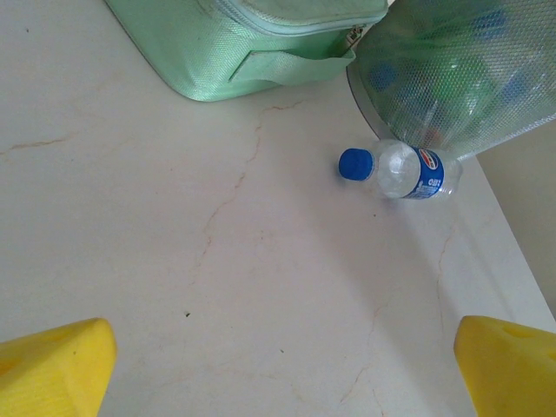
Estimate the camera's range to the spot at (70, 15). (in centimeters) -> 23.6 centimeters.
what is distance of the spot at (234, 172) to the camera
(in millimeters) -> 268 millimeters.
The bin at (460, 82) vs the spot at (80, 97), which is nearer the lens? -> The spot at (80, 97).
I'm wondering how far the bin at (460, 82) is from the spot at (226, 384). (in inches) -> 13.6 inches.
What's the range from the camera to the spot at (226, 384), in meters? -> 0.201 meters.
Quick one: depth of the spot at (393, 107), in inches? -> 15.5 inches.
